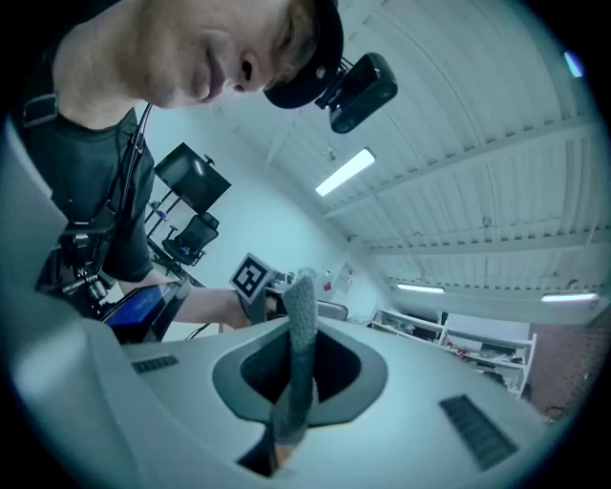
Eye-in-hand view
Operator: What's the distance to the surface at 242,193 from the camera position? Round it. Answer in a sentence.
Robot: The range from the camera to the surface at 242,193 is 2.5 m.
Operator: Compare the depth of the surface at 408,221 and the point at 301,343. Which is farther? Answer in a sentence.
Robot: From the camera's viewpoint, the farther of the surface at 408,221 and the point at 301,343 is the surface at 408,221.
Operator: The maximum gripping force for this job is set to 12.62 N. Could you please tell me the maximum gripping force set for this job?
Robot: 12.62 N
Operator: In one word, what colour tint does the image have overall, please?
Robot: Teal
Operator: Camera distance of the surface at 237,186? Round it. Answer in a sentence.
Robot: The surface at 237,186 appears at a camera distance of 2.5 m.
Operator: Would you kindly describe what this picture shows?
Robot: A fisheye view looks up past a pale device with a grey textured finger-like part at a person in a dark cap and shirt, in a white room with ceiling lights, a monitor, a chair and shelves.
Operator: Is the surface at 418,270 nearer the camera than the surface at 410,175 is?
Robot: No
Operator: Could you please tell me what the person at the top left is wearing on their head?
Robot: A dark cap
